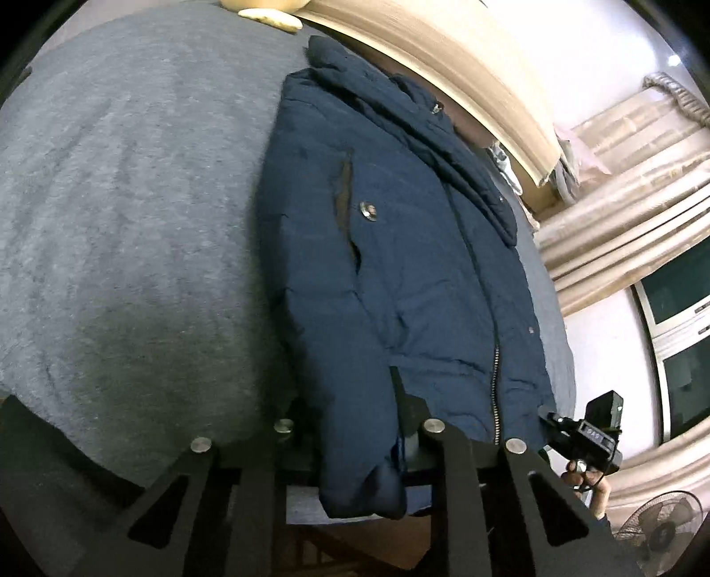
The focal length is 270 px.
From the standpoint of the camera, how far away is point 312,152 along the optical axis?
0.156 meters

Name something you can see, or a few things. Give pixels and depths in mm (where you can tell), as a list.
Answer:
- metal snap button (368, 210)
- wooden headboard (444, 76)
- navy jacket (400, 249): 179 mm
- grey bedspread (124, 213)

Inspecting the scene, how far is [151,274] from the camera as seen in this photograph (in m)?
0.094

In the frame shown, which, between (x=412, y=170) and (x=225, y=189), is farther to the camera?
(x=412, y=170)

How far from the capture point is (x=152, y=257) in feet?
0.316

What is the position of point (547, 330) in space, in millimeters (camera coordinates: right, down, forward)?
(424, 60, 483)

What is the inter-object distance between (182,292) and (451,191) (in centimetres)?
30.4

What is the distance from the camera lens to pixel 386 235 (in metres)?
0.175

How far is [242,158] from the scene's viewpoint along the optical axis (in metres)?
0.147

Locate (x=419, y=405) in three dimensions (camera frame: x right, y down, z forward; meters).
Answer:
(0.023, 0.036, 0.088)

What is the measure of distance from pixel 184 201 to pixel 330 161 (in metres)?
0.097

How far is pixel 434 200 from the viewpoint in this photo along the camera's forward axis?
24.8 cm

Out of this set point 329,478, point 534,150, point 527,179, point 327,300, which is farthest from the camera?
point 527,179

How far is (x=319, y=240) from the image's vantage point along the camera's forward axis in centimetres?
11.7

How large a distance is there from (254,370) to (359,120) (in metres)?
0.247

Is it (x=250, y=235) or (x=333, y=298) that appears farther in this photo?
(x=250, y=235)

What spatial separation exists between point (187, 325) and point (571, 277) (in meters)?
1.708

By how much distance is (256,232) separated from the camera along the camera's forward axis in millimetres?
138
